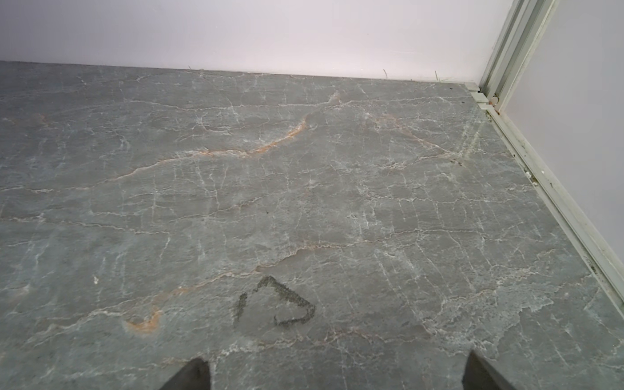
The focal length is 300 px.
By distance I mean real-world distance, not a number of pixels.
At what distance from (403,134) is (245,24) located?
241mm

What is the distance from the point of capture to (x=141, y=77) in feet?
1.240

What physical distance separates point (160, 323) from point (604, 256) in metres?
0.345

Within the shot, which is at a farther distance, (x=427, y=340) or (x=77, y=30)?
(x=77, y=30)

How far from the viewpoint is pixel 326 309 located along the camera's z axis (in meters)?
0.188

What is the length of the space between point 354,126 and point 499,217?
16.4 centimetres

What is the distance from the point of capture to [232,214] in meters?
0.239

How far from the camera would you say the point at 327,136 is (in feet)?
1.016

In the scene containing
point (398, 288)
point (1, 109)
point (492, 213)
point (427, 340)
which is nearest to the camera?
point (427, 340)

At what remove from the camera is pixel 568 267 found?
0.207 metres

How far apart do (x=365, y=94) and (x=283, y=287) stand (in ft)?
0.845

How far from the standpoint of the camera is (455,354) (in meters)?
0.169

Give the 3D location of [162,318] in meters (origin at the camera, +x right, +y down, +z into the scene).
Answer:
(-0.089, 0.070, 0.185)

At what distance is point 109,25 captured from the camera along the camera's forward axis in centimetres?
39.1

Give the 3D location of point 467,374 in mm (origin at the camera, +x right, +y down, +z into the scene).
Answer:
(47, 50, 84)

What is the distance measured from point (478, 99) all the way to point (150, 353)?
0.453 m

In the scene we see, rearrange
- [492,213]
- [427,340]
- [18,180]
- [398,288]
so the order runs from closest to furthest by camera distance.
[427,340], [398,288], [492,213], [18,180]

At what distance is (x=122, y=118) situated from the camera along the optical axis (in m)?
0.322

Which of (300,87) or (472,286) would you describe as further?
(300,87)

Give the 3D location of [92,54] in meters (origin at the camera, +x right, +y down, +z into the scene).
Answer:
(-0.272, -0.163, 0.404)

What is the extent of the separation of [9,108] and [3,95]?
0.028m

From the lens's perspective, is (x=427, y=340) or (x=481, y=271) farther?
(x=481, y=271)

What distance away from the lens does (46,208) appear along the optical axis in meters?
0.241
